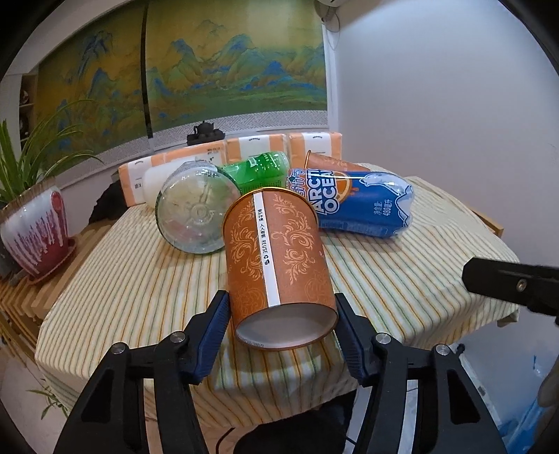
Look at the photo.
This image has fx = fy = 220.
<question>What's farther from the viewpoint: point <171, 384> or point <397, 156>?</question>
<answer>Point <397, 156>.</answer>
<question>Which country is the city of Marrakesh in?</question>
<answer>Marrakesh is in Morocco.</answer>
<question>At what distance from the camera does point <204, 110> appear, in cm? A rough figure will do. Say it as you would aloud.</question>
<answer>One hundred forty centimetres.</answer>
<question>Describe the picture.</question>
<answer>A black gripper holds a copper-coloured cylinder with a floral pattern in front of a round striped table with several containers lying on it.</answer>
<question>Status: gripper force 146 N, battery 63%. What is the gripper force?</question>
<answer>The gripper force is 146 N.</answer>
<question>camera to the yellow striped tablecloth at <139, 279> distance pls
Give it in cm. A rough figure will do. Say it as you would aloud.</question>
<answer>Seventeen centimetres.</answer>
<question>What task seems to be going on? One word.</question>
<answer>Grasping</answer>
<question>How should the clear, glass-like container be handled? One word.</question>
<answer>Gently</answer>
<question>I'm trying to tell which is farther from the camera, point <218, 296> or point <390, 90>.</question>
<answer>Point <390, 90>.</answer>
